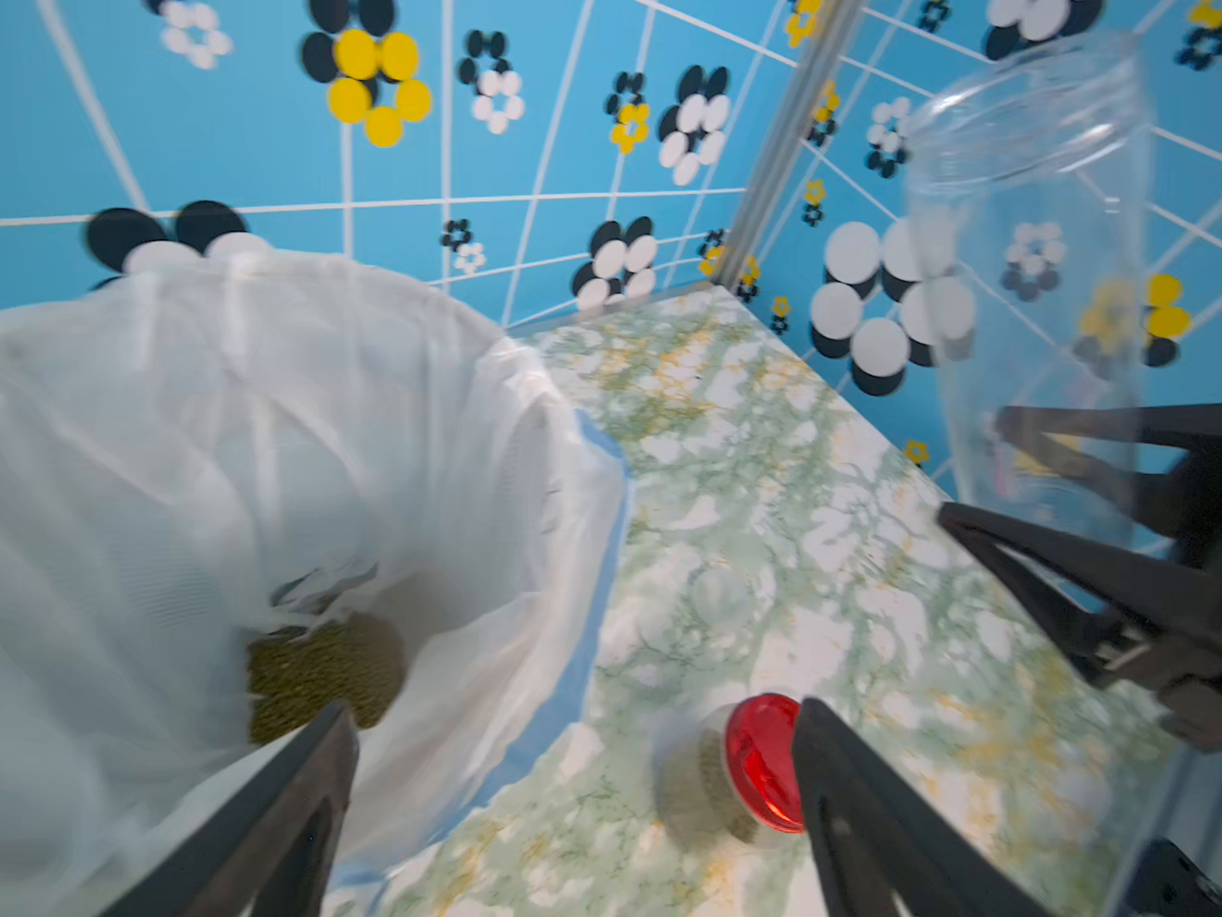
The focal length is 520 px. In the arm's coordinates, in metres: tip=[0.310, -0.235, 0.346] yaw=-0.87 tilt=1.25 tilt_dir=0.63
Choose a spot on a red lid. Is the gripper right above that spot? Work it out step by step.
Red lid: pixel (763, 720)
Spot straight below the gripper: (457, 900)
Gap right in the picture ~ 0.160 m
Gap up in the picture ~ 0.068 m
Picture right, in the arm's axes = (cos(yaw), sin(yaw)) = (cos(-0.87), sin(-0.87)) = (0.645, -0.764)
Picture up, in the arm's axes = (-sin(yaw), cos(yaw)) = (0.764, 0.645)
Move = gap right * picture right + gap up * picture up = 0.160 * (0.645, -0.764) + 0.068 * (0.764, 0.645) = (0.155, -0.078) m
Target = tip + move = (0.310, -0.235) + (0.155, -0.078) = (0.465, -0.313) m
Distance to move = sqrt(0.155**2 + (-0.078)**2) = 0.174 m
Lined up (within 0.02 m)? 0.174 >= 0.02, so no
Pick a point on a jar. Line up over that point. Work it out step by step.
Jar: pixel (727, 778)
Spot straight below the gripper: (457, 900)
Gap right in the picture ~ 0.140 m
Gap up in the picture ~ 0.043 m
Picture right, in the arm's axes = (cos(yaw), sin(yaw)) = (cos(-0.87), sin(-0.87)) = (0.645, -0.764)
Picture up, in the arm's axes = (-sin(yaw), cos(yaw)) = (0.764, 0.645)
Move = gap right * picture right + gap up * picture up = 0.140 * (0.645, -0.764) + 0.043 * (0.764, 0.645) = (0.123, -0.079) m
Target = tip + move = (0.310, -0.235) + (0.123, -0.079) = (0.433, -0.314) m
Distance to move = sqrt(0.123**2 + (-0.079)**2) = 0.146 m
Lined up before moving (within 0.02 m)? 0.146 >= 0.02, so no
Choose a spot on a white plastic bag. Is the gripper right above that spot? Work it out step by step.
White plastic bag: pixel (193, 438)
Spot straight below the gripper: (457, 900)
Gap right in the picture ~ -0.176 m
Gap up in the picture ~ 0.163 m
Picture right, in the arm's axes = (cos(yaw), sin(yaw)) = (cos(-0.87), sin(-0.87)) = (0.645, -0.764)
Picture up, in the arm's axes = (-sin(yaw), cos(yaw)) = (0.764, 0.645)
Move = gap right * picture right + gap up * picture up = -0.176 * (0.645, -0.764) + 0.163 * (0.764, 0.645) = (0.011, 0.240) m
Target = tip + move = (0.310, -0.235) + (0.011, 0.240) = (0.321, 0.005) m
Distance to move = sqrt(0.011**2 + 0.240**2) = 0.240 m
Lined up (within 0.02 m)? 0.240 >= 0.02, so no
